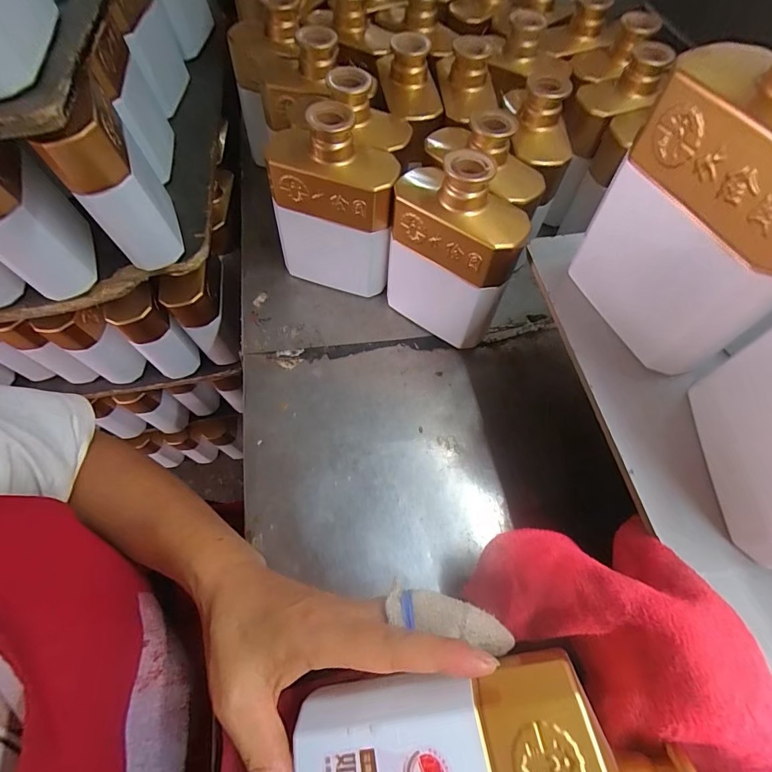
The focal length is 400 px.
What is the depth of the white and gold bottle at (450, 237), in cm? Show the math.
Opposite edges: (461, 148), (460, 349)
Real size ≈ 17.9 cm
Size in pixels = sqrt((461 - 460)^2 + (349 - 148)^2) = 201 px
Distance from the camera = focal length * real size / size in pixels = 400 * 17.9 / 201 = 35.6 cm
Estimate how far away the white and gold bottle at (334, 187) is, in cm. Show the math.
Opposite edges: (332, 100), (334, 289)
Real size ≈ 17.9 cm
Size in pixels = sqrt((334 - 332)^2 + (289 - 100)^2) = 189 px
Distance from the camera = focal length * real size / size in pixels = 400 * 17.9 / 189 = 37.9 cm
